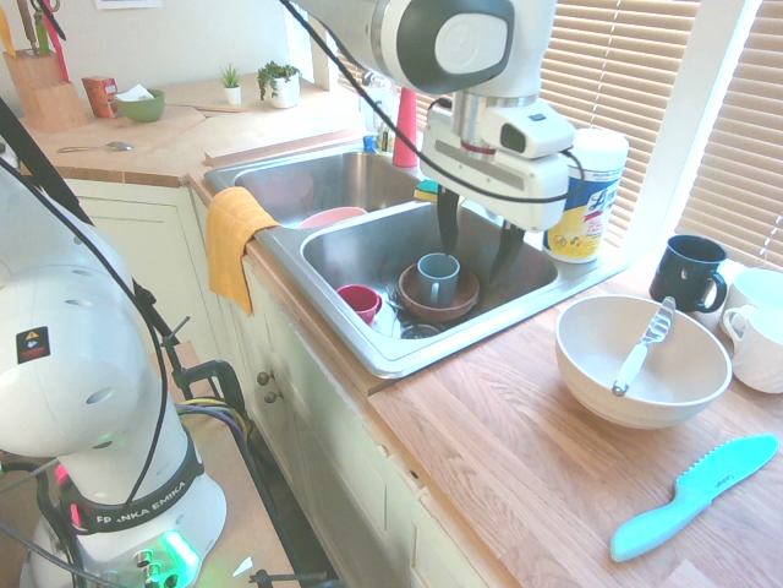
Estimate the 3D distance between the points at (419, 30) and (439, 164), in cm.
21.3
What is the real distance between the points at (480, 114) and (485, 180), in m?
0.078
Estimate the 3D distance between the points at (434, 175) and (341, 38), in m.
0.192
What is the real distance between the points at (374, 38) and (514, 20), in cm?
11.8
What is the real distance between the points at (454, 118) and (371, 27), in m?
0.127
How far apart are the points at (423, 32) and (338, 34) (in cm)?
12.9
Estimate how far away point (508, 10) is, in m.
0.388
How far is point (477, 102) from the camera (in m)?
0.464
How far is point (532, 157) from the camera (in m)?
0.447
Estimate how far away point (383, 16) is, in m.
0.396
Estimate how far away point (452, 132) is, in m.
0.541
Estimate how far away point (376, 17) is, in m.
0.405
